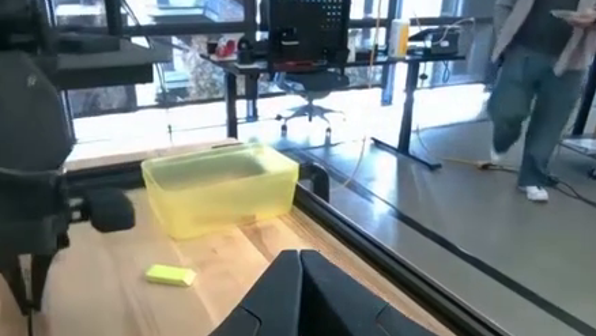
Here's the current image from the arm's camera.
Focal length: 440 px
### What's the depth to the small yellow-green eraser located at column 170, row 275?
Close to 0.441 metres.

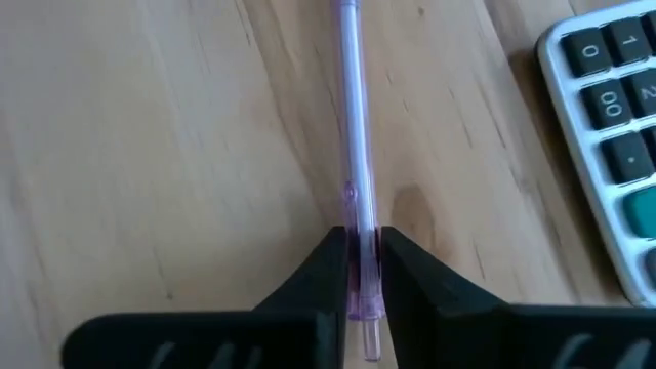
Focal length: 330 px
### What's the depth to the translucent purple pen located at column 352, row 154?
Close to 0.099 metres.

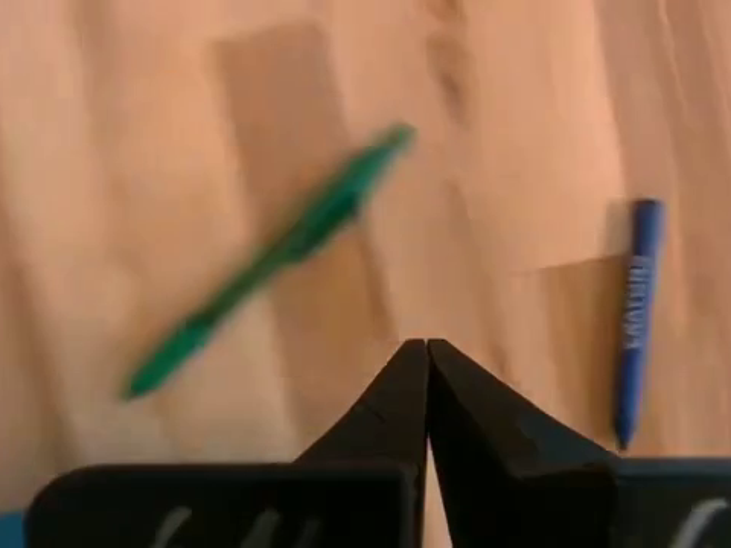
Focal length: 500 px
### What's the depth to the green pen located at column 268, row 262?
Close to 0.177 metres.

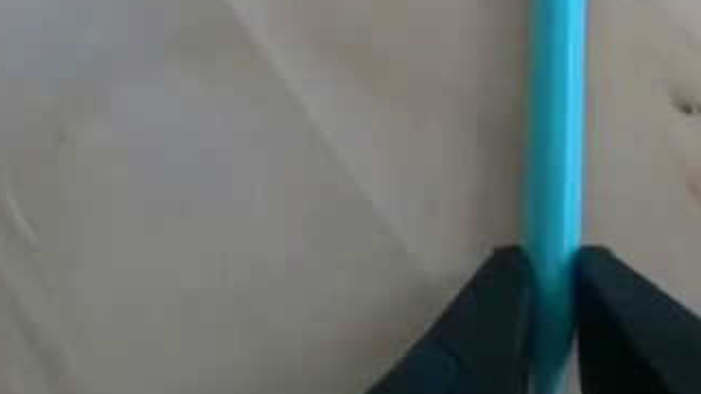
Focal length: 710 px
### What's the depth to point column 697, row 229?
Close to 0.098 metres.

